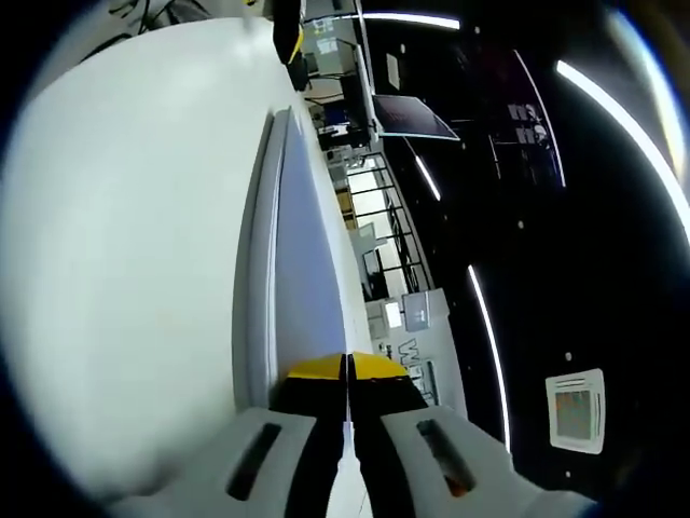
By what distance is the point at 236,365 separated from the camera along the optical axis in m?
0.078

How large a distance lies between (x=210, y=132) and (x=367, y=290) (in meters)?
5.116

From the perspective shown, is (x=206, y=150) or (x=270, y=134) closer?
(x=206, y=150)

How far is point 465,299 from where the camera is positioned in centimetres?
431.0

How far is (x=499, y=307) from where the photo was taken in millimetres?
2933

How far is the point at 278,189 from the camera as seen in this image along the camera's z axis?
0.134 metres

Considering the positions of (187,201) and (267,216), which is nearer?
(187,201)

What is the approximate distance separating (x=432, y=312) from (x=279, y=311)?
564.7 cm

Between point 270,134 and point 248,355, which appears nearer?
point 248,355

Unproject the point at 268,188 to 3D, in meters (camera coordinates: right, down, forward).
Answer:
(-0.047, -0.041, 0.128)

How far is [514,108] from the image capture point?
487 mm

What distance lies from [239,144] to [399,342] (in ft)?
18.269

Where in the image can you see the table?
(130, 216)

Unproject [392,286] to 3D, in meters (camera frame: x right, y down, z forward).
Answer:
(1.128, 0.733, 5.348)

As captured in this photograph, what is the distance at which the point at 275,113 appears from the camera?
0.206 metres

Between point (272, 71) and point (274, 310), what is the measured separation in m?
0.286

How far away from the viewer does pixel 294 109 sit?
0.314 metres

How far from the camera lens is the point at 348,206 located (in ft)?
19.701
